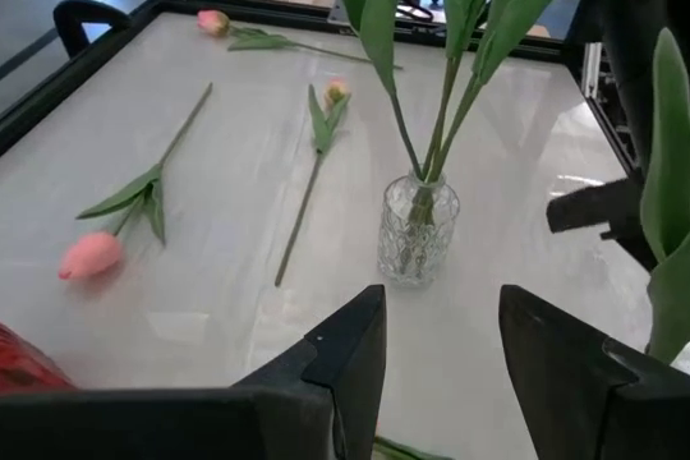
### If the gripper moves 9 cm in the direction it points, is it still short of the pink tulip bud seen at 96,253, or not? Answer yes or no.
yes

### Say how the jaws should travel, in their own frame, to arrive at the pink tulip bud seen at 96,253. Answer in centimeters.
left 25.9 cm, down 7.1 cm, forward 20.6 cm

